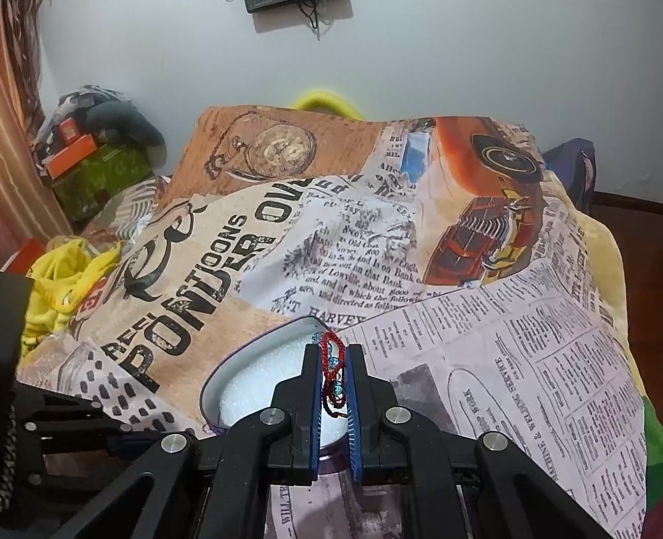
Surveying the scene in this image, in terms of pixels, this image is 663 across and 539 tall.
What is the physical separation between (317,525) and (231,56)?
1551 mm

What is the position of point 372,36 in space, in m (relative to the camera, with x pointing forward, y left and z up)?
(1.004, -0.168, 0.936)

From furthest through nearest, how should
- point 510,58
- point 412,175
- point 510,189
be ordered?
point 510,58
point 412,175
point 510,189

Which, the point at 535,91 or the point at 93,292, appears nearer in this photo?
the point at 93,292

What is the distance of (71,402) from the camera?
0.443ft

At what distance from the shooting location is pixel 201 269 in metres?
0.302

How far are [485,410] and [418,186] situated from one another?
1.222 ft

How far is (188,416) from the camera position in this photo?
0.189 meters

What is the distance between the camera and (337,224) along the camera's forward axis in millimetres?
301

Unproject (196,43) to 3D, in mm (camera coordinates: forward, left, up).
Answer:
(1082, 620, 1057)

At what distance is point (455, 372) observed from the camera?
0.620 ft

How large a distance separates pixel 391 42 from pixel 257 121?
0.848 meters

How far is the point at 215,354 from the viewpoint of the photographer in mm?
232

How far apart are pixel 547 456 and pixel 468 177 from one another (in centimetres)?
45.1

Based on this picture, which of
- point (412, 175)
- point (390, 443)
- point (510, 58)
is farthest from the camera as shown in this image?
point (510, 58)

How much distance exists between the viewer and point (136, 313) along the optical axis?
24.9 cm

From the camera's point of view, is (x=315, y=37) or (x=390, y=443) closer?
(x=390, y=443)

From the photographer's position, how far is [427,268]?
27.9 centimetres

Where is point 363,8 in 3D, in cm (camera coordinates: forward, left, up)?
(92.2, -13.0, 103.2)

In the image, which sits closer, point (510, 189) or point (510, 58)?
point (510, 189)

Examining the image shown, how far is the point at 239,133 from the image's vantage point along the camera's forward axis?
0.563 meters

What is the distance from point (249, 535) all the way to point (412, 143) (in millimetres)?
672

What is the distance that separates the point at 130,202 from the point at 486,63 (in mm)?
1479
